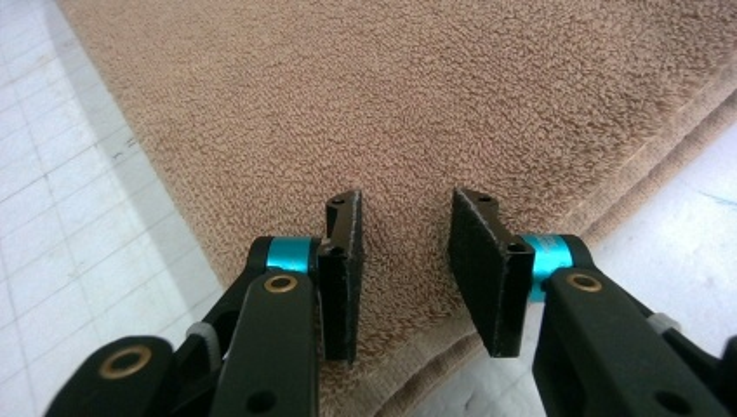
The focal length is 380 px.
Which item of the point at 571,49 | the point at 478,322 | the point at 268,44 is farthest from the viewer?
the point at 268,44

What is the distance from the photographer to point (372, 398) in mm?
85

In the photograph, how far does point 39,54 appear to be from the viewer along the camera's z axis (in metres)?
0.205

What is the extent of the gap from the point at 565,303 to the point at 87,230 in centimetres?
16.3

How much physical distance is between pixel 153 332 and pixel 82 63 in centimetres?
15.9

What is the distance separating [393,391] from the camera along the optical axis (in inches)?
3.36

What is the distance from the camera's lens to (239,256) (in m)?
0.108

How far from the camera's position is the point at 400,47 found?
0.506ft

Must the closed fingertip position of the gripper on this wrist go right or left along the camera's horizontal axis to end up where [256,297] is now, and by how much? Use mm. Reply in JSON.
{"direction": "left", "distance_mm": 28}

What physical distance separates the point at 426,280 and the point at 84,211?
13.9 cm

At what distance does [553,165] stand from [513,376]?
5.9cm

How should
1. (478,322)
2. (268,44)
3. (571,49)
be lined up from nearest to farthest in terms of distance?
1. (478,322)
2. (571,49)
3. (268,44)

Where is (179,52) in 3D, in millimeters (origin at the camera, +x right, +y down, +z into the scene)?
(-87, -72, 173)

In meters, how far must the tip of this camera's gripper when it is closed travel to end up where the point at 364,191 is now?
0.015

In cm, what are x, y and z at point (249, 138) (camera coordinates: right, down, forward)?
(-4.3, -2.6, 13.9)

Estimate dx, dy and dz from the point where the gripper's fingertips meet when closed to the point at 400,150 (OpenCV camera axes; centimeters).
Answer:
(0.2, -2.5, 1.0)

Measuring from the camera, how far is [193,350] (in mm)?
63

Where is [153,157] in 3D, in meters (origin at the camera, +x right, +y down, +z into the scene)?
(-0.081, -0.019, 0.143)

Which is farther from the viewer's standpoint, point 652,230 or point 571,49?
point 571,49

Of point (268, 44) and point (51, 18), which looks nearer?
point (268, 44)

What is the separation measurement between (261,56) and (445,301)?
13.3 centimetres

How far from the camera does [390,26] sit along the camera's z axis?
16.2 cm

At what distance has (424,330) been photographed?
9.0 cm

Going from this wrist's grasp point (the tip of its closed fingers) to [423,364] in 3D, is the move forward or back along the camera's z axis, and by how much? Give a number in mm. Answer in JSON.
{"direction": "back", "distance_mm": 26}

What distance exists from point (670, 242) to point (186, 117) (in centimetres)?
17.5

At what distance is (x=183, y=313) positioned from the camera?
0.402 feet

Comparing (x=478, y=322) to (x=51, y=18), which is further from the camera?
(x=51, y=18)
